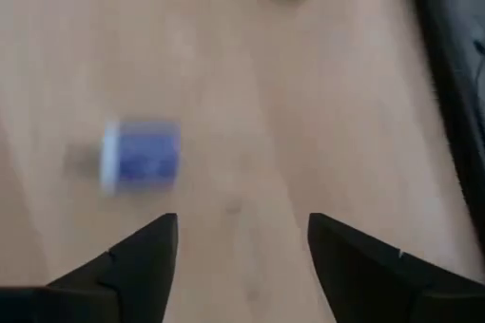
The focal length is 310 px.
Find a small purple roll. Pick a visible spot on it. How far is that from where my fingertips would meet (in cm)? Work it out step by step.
Where the fingertips would meet: at (242, 225), depth ≈ 10.9 cm
Small purple roll: at (141, 154), depth ≈ 13.6 cm
Forward = object depth - fingertip depth = 13.6 - 10.9 = 2.7 cm
Right of the fingertips ≈ -4.2 cm
Down from the fingertips ≈ -2.7 cm
Total distance = √(forward² + right² + down²) = √(2.7² + (-4.2)² + (-2.7)²) = 5.7 cm
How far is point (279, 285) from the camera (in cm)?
18.9
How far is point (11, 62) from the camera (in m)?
0.15
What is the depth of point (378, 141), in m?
0.23
